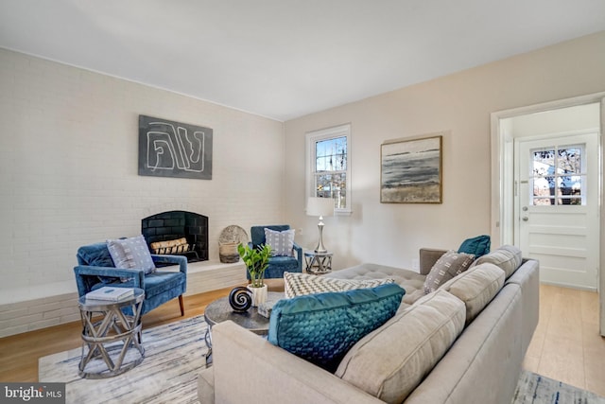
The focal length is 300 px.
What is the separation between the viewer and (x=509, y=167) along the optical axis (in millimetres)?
4348

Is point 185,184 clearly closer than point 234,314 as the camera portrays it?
No

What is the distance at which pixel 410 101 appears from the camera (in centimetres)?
364

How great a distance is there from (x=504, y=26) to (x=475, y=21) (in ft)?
0.92

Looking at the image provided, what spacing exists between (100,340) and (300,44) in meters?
2.80

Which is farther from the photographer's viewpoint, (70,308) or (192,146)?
(192,146)

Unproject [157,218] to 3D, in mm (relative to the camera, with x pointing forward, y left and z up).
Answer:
(3850, 1893, -210)

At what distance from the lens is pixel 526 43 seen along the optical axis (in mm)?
2674

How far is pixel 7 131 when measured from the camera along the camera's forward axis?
2783mm

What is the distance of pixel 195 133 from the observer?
406 centimetres

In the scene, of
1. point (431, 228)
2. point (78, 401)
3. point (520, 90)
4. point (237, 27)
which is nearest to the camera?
point (78, 401)

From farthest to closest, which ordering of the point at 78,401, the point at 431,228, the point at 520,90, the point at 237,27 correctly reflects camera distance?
the point at 431,228 → the point at 520,90 → the point at 237,27 → the point at 78,401

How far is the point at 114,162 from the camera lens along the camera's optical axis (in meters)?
3.40

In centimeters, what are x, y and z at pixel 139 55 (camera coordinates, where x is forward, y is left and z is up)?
(291, 161, 145)

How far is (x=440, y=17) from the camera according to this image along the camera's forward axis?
229cm

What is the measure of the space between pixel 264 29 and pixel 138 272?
88.6 inches

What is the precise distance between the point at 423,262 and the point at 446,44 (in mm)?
2017

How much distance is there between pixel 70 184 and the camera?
10.2 feet

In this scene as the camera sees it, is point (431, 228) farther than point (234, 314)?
Yes

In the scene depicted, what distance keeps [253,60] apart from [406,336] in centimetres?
292

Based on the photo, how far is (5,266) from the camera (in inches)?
110

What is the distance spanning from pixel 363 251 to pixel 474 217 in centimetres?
148

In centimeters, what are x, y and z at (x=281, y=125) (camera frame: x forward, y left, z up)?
(526, 38, 136)
